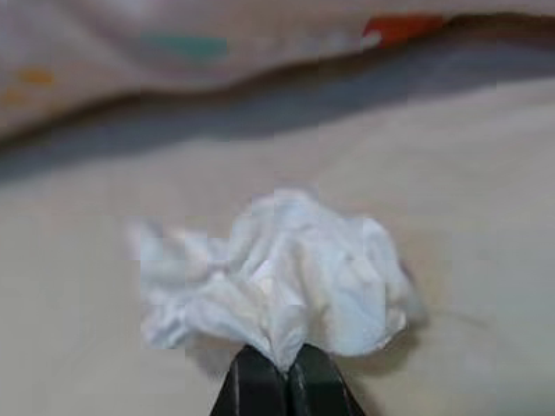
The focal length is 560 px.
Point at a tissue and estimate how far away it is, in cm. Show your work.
Pixel: (271, 284)
Edge pixels: (145, 306), (399, 257)
Apparent size = sqrt((399 - 145)^2 + (306 - 257)^2) = 259 px
Real size: about 5.6 cm
Distance = focal length * real size / apparent size = 560 * 5.6 / 259 = 12.1 cm
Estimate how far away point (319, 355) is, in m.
0.097
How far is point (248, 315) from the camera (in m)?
0.109
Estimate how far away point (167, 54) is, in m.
0.186
